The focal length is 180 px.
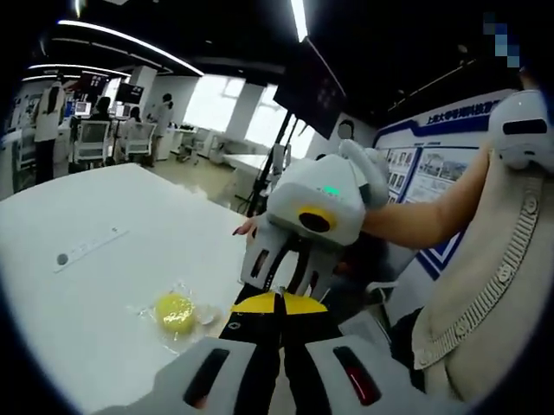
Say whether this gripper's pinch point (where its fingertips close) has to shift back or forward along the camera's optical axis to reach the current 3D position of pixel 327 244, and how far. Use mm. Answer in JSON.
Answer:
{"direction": "forward", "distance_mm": 34}

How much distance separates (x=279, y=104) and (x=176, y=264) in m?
0.684

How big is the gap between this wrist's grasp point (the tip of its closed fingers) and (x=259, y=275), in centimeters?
2.8

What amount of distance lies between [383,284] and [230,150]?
4677mm

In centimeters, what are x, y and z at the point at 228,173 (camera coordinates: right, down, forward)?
(-128.4, -87.2, 442.4)

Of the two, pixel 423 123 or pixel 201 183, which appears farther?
pixel 201 183

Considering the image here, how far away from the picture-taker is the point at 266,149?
182.09 inches

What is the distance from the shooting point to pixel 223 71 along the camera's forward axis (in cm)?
398.0

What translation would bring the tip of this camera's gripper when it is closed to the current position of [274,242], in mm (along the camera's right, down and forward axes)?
(-2, -21, 30)

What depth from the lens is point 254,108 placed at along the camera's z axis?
4.421 m

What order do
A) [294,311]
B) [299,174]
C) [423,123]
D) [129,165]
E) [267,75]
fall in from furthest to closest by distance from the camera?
[267,75] > [423,123] > [129,165] > [299,174] > [294,311]

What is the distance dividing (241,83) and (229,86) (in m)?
0.343

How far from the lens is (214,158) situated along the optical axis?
180.42 inches

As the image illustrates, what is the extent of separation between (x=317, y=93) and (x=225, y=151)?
4316mm

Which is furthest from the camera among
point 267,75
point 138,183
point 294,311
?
point 267,75

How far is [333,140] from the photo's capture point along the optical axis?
4.267 metres

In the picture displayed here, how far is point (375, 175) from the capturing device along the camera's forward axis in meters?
0.120

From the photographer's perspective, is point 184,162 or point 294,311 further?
point 184,162

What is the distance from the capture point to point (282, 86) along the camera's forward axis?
626 mm

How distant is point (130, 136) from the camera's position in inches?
78.96

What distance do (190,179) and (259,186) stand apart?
2660 mm

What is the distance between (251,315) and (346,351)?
0.177 ft

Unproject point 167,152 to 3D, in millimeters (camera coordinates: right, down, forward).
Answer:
(-2589, -1277, 3506)

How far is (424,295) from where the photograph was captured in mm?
1151

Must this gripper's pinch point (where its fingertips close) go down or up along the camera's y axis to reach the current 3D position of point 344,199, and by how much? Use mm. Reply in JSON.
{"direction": "up", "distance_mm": 56}

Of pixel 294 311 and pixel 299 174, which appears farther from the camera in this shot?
pixel 299 174

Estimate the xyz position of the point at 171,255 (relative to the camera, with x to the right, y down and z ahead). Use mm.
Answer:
(-297, 130, 429)
